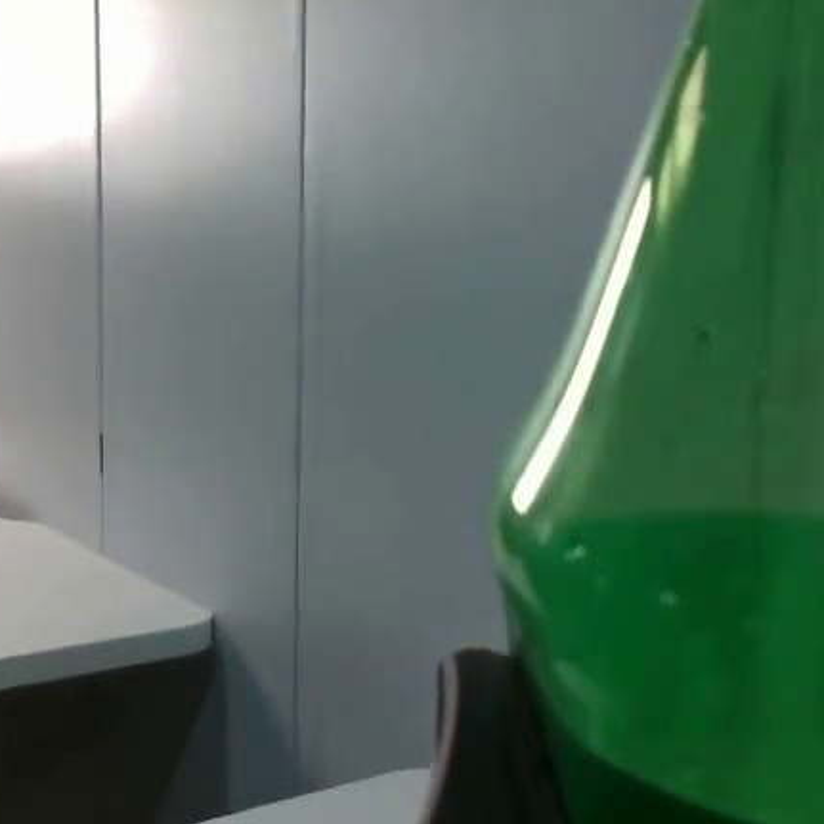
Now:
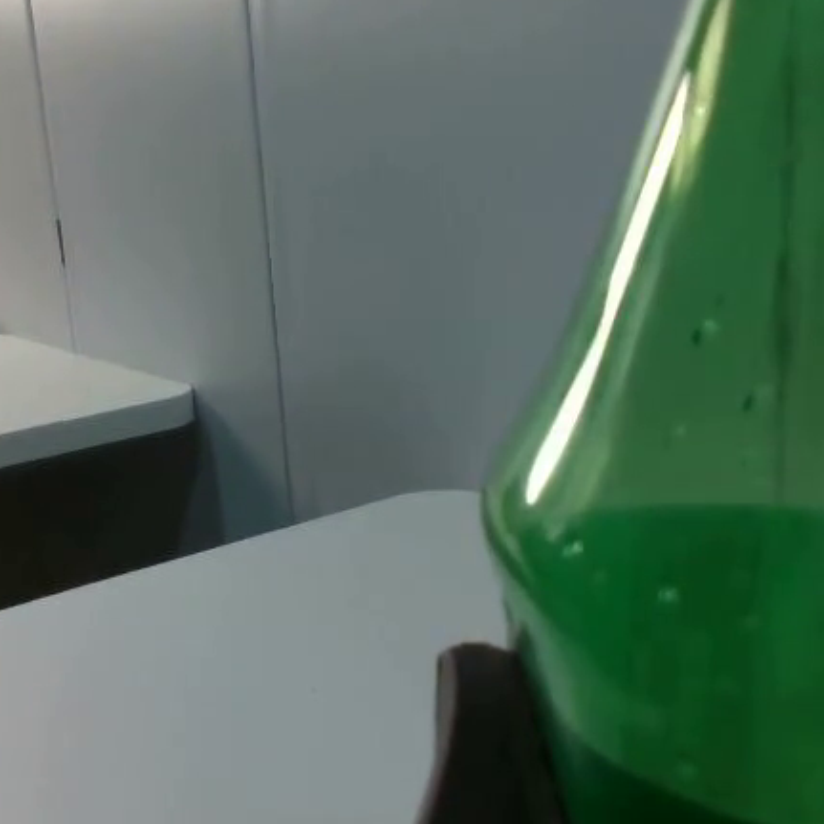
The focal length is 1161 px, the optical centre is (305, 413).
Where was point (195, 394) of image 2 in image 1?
[214, 621]
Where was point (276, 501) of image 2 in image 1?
[283, 746]
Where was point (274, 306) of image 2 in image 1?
[297, 561]
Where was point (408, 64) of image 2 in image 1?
[438, 388]
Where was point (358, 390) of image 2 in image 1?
[369, 657]
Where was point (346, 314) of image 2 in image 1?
[364, 586]
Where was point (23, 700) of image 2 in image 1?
out of view
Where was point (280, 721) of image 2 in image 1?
out of view
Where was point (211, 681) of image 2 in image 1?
out of view
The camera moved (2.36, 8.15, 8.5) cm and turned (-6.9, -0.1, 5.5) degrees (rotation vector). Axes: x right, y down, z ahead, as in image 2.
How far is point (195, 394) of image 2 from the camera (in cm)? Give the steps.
In image 1: (214, 621)
Lens distortion: small
Without the rotation = (214, 621) rotated by (6.9, 0.1, -5.5) degrees = (231, 487)
Shift in y = 487 - 394 = 93 px
Pixels from centre = 487 - 413 = 74 px
Depth = (focal length · move down - pixels from centre · move ahead) / shift = (1161 · 8.15 - 74 · 8.5) / 93 = (9462.15 - 629) / 93 = 8833.15 / 93 = 95.0 cm
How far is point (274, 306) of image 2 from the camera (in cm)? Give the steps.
In image 1: (297, 561)
Lens distortion: small
Without the rotation = (297, 561) rotated by (6.9, 0.1, -5.5) degrees = (307, 421)
Shift in y = 421 - 306 = 115 px
Pixels from centre = 421 - 413 = 8 px
Depth = (focal length · move down - pixels from centre · move ahead) / shift = (1161 · 8.15 - 8 · 8.5) / 115 = (9462.15 - 68) / 115 = 9394.15 / 115 = 81.7 cm
